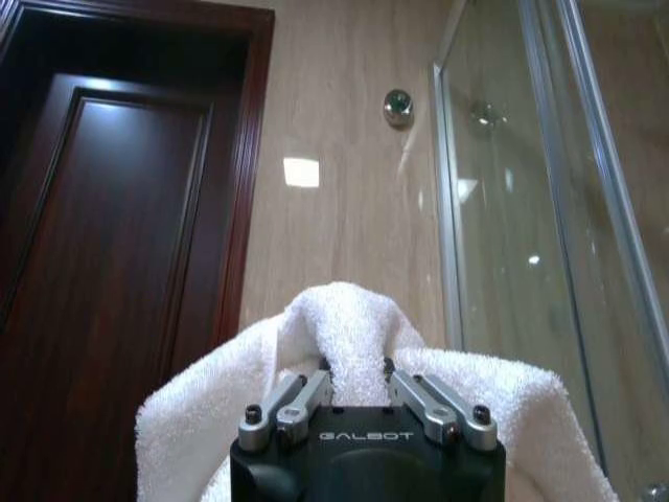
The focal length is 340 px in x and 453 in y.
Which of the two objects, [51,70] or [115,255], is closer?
[115,255]

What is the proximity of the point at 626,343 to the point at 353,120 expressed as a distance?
887mm

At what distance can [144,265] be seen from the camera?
1.016 m

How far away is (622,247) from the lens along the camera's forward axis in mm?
487

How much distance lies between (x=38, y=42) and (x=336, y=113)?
3.570ft

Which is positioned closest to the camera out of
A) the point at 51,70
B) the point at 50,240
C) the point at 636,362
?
the point at 636,362

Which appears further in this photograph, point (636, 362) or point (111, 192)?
point (111, 192)

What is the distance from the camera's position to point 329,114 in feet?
3.801

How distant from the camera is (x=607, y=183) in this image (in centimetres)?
51.8

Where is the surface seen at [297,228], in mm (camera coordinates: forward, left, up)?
(992, 115, 48)

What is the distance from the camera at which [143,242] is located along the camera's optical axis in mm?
1041

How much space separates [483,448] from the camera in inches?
4.82

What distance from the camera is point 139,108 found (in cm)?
122.7

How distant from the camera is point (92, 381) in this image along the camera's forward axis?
89.7 cm

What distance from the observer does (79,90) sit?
4.041 feet

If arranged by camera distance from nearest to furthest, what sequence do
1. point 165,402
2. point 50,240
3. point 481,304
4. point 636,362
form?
1. point 165,402
2. point 636,362
3. point 481,304
4. point 50,240

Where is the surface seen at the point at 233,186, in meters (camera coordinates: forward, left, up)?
(1.005, 0.305, 0.141)

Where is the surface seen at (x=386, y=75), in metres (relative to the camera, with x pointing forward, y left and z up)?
(1.246, -0.182, 0.479)

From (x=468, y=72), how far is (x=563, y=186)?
1.968ft

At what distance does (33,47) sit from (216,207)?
0.819 meters

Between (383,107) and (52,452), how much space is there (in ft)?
3.971

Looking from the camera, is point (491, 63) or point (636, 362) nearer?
point (636, 362)

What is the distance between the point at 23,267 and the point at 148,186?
1.245ft
